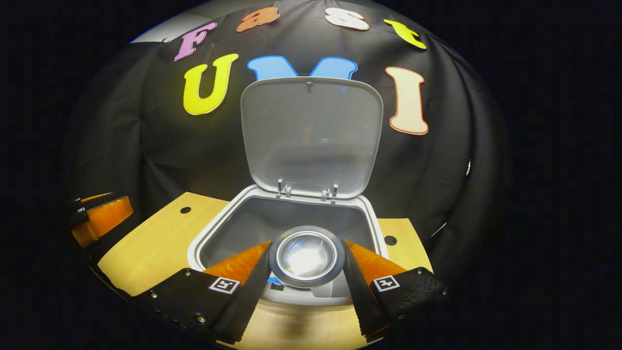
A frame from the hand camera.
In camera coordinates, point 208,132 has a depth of 51.7 cm.
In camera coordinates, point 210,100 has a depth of 41.1 cm.
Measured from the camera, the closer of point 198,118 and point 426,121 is point 426,121.
